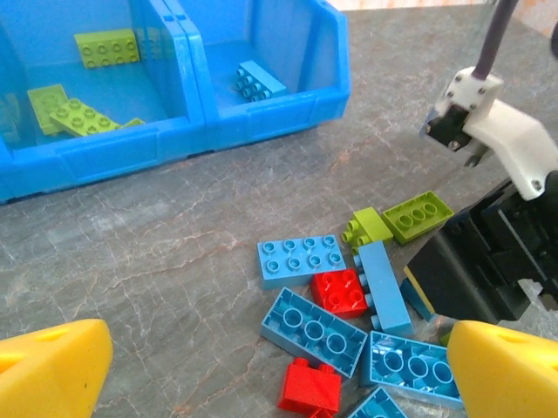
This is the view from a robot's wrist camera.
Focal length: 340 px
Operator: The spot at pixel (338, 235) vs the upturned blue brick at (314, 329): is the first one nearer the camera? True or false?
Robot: false
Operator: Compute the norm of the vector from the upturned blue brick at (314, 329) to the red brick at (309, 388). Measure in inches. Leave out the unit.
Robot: 1.6
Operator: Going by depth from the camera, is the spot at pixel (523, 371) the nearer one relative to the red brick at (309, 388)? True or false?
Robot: true
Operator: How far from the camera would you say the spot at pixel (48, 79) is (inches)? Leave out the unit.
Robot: 15.1
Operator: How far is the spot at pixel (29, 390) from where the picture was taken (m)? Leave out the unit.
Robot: 0.065
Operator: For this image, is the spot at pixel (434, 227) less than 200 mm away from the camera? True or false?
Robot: false
